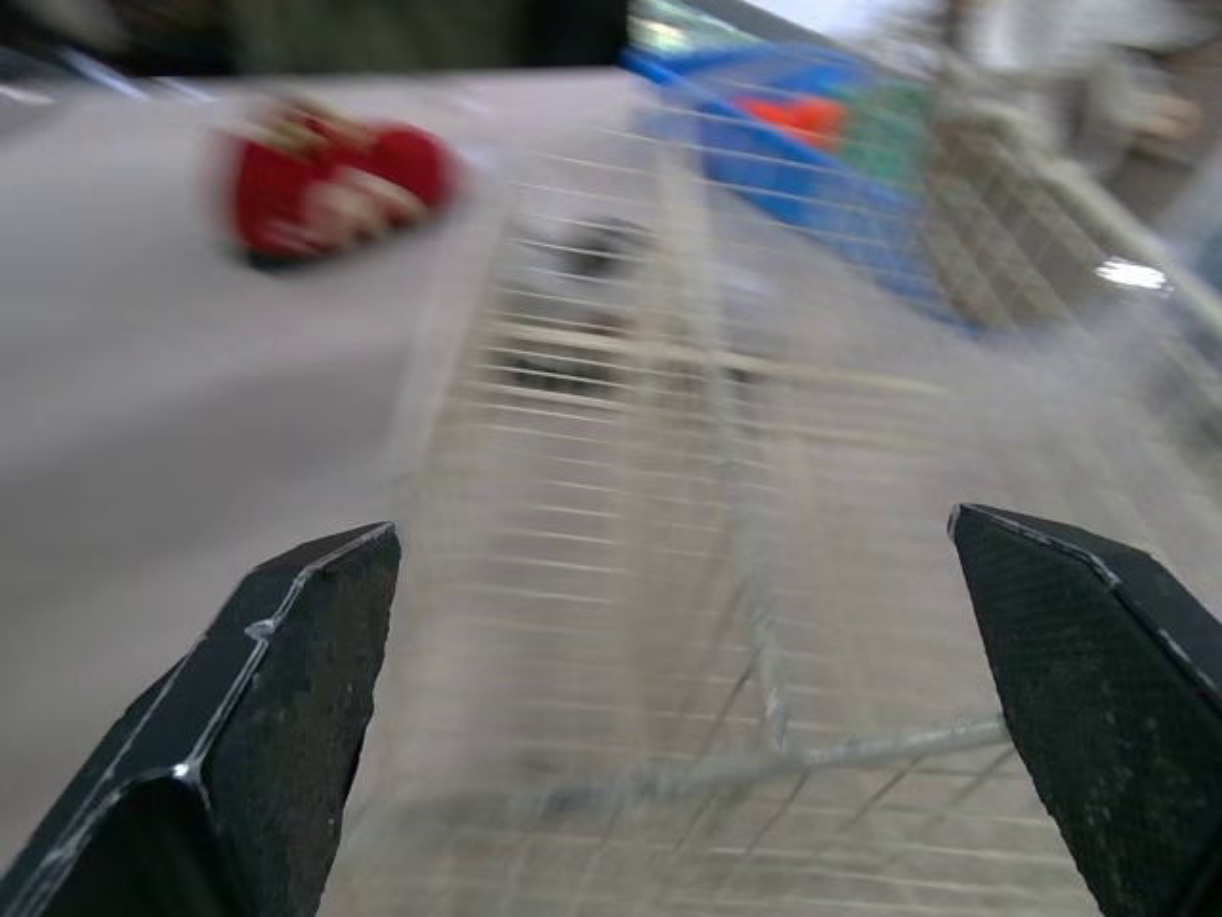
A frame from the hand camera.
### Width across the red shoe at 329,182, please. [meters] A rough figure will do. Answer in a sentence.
A gripper closing on the red shoe at 329,182 needs an opening of about 0.07 m.

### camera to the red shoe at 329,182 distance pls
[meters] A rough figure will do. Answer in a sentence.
Along the camera's viewing axis, the red shoe at 329,182 is 0.40 m out.

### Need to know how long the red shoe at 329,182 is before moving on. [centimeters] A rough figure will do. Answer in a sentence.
Measured along its longest side, the red shoe at 329,182 is about 12 cm.

